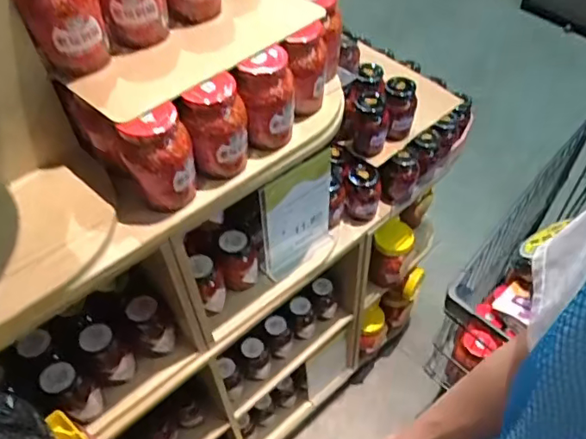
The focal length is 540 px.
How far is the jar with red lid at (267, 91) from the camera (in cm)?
70.9
